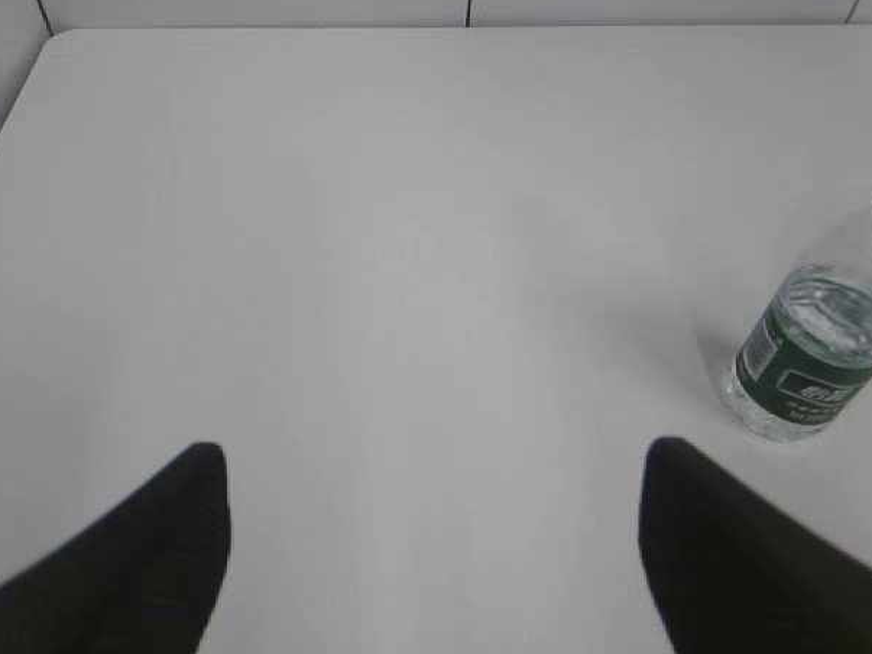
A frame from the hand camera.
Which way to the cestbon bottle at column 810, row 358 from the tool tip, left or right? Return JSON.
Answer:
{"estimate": "right"}
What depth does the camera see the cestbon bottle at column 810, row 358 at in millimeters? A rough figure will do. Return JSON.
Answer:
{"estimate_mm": 352}
